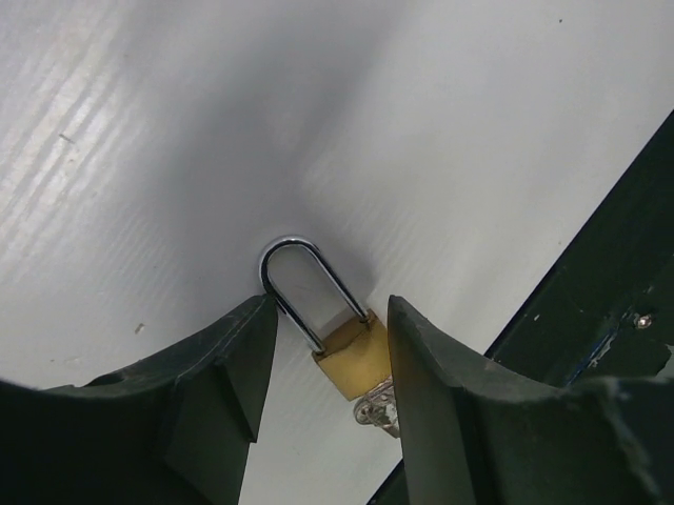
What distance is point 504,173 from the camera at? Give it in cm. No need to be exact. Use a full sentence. Point 504,173 lies at roughly 17 centimeters from the camera.
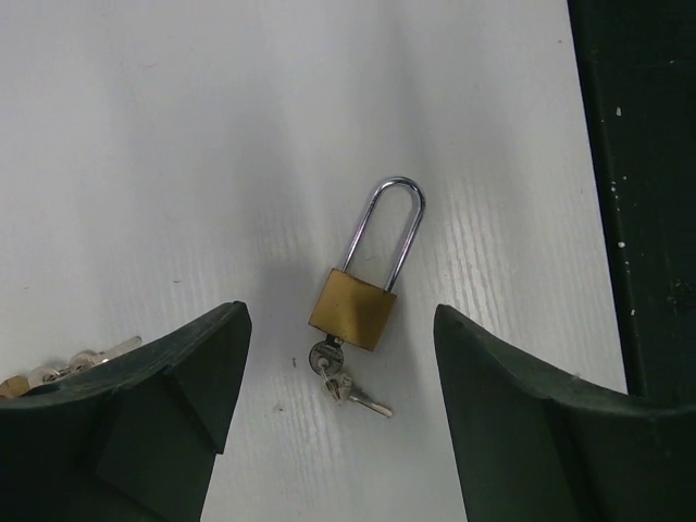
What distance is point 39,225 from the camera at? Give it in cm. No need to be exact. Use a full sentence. Point 39,225 lies at roughly 19 centimeters from the camera.
